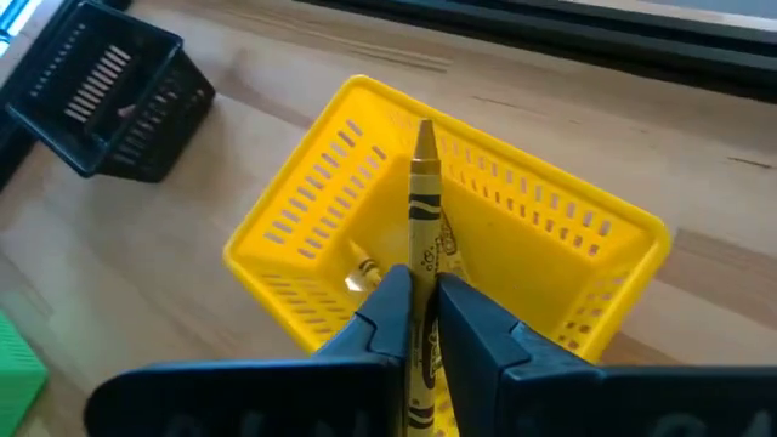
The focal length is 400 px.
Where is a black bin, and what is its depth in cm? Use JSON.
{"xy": [112, 101], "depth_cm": 36.1}
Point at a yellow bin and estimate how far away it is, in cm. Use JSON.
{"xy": [565, 249], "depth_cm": 18.2}
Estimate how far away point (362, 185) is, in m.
0.225
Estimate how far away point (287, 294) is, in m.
0.185
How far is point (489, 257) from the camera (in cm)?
19.7
